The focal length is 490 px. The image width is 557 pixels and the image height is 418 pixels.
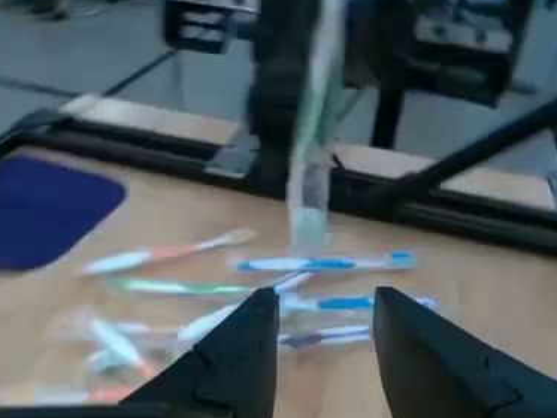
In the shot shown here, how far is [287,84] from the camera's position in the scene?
0.525m

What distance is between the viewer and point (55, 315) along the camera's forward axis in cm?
43.1

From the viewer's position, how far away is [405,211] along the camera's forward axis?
56.5 centimetres

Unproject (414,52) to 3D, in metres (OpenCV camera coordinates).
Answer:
(0.071, -0.082, 0.255)

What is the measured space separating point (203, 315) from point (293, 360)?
9.3cm

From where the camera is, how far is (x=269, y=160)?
1.951 ft

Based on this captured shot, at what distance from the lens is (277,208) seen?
0.584 m

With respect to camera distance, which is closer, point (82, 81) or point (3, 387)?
point (3, 387)

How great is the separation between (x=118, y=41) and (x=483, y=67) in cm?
384.5

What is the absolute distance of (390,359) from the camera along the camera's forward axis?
92 mm

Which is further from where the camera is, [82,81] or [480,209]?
[82,81]

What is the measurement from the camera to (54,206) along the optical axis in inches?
21.98

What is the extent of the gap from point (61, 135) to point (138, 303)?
33.8 cm

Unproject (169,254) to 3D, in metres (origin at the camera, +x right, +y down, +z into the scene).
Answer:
(-0.114, 0.048, 0.505)

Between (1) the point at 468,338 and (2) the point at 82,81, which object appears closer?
(1) the point at 468,338

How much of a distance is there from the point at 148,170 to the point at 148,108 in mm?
188

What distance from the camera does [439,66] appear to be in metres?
0.259
